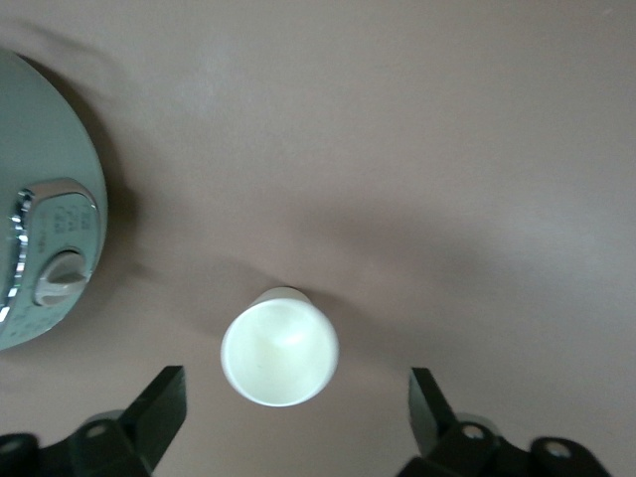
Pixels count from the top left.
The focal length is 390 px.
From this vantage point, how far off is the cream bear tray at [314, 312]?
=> Not found.
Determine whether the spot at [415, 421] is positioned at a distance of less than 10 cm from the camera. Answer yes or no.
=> No.
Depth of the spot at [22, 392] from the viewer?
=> 36.5 cm.
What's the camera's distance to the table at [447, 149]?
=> 32.2 cm.
